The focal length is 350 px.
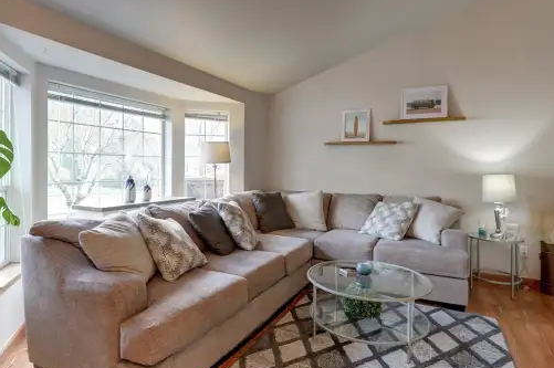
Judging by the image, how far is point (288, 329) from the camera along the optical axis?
98.8 inches

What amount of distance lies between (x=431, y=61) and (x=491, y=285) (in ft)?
8.03

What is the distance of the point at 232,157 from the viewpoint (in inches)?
178

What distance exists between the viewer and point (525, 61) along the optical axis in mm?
3574

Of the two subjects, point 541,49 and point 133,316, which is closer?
point 133,316

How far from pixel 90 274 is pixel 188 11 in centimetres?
191

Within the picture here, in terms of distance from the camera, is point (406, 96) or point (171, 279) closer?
point (171, 279)

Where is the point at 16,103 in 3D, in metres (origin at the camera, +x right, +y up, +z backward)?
(-1.99, 0.61, -2.58)

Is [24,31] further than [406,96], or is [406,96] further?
[406,96]

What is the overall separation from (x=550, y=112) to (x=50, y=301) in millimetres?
4432

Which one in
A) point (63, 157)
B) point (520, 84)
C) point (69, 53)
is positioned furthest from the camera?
point (520, 84)

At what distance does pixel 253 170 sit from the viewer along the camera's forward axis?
4657 mm

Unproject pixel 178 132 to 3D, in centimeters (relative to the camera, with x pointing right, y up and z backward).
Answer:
(-118, 62, -413)

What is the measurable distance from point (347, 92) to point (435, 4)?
4.25 ft

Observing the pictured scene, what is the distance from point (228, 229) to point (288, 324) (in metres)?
0.90

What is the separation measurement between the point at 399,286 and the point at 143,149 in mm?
2884

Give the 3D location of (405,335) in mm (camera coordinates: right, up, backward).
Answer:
(844, -1002, -2372)

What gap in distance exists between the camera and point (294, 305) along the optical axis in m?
2.95

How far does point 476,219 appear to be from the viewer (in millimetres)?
3830

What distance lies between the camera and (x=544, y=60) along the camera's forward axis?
3511 millimetres

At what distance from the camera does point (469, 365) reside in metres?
2.13

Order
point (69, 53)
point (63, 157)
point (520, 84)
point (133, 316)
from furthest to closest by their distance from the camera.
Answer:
point (520, 84), point (63, 157), point (69, 53), point (133, 316)

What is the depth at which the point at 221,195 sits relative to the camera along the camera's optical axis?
15.0ft
